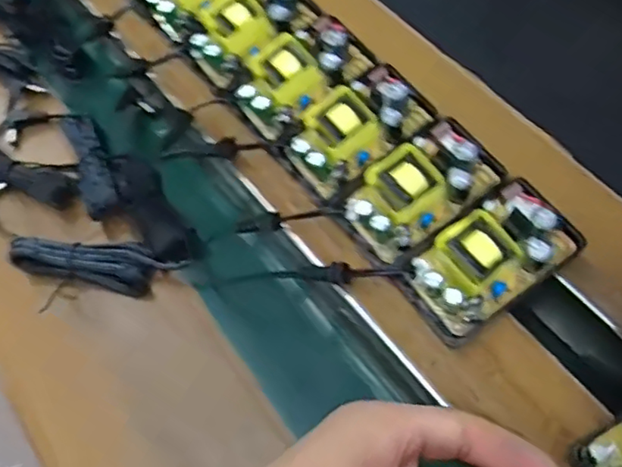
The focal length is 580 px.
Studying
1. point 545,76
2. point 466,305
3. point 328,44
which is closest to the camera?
point 466,305

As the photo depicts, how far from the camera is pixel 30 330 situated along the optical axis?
0.306 m

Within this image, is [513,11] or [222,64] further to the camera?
[513,11]

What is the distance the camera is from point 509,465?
0.698 feet

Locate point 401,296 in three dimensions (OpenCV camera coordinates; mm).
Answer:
(40, 28, 255)

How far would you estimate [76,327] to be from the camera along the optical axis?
0.310 metres

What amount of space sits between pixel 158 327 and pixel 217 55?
0.146 meters

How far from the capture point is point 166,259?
316 millimetres

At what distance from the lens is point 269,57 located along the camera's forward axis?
11.19 inches

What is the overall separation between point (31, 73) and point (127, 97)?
0.255 feet

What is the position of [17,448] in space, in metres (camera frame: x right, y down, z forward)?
(-0.140, 0.102, 0.278)

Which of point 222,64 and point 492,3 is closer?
point 222,64

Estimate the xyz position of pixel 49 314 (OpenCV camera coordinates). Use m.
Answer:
(-0.138, 0.043, 0.308)

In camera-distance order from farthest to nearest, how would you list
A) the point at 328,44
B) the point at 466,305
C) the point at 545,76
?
the point at 545,76, the point at 328,44, the point at 466,305

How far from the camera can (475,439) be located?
217 millimetres

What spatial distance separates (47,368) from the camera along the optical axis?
297mm

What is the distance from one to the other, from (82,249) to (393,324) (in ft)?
0.568

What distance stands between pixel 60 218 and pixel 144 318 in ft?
0.270

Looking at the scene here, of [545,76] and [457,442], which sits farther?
[545,76]

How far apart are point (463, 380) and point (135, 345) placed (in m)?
0.170

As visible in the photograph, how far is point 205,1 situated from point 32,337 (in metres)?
0.197

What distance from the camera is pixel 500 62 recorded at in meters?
0.380

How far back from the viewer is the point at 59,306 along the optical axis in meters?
0.310
